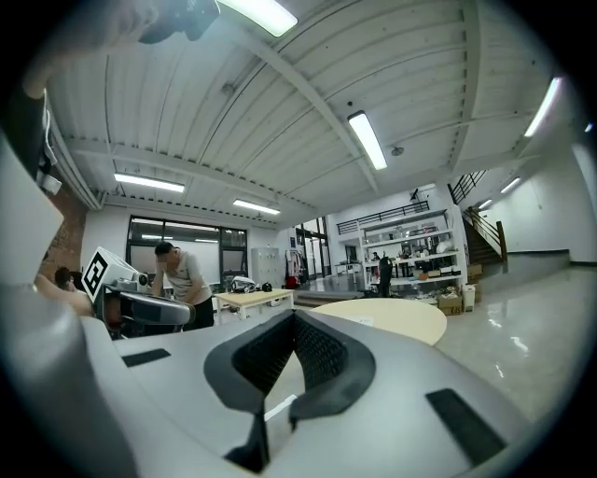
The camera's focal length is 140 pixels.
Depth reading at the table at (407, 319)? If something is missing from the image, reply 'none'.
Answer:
roughly 0.64 m
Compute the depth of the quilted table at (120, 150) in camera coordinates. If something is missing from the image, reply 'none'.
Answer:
none
